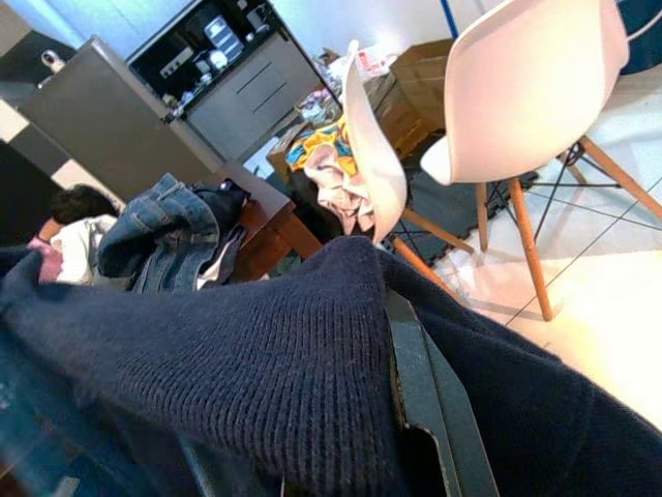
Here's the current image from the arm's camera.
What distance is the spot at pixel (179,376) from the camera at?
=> 78 millimetres
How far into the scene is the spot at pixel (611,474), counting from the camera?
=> 90 millimetres
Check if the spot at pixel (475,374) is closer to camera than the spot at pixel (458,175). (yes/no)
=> yes
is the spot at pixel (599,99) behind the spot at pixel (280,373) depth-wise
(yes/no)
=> yes
